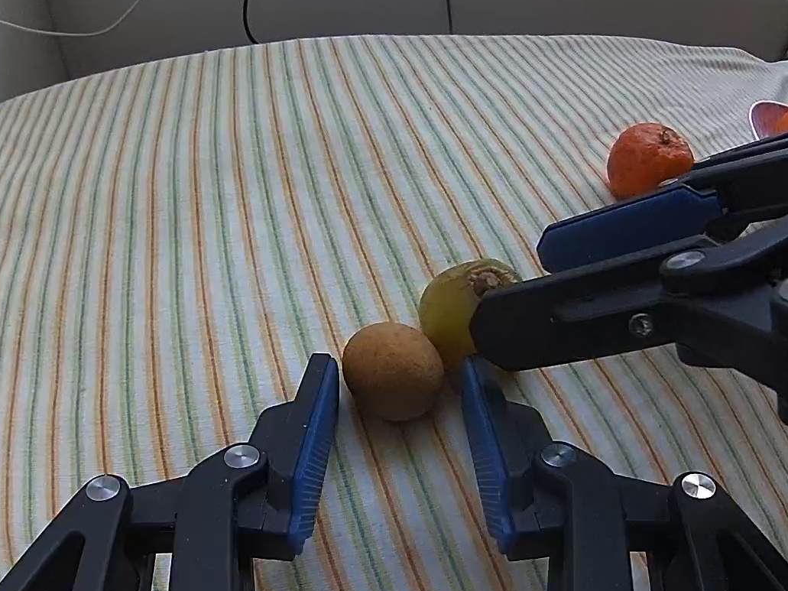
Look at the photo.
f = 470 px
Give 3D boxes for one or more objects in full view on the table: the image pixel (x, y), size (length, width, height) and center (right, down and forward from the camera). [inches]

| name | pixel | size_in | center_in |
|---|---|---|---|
| brown round fruit | [391, 371] | [0.9, 0.9, 0.7] | [0.0, 0.9, 4.8] |

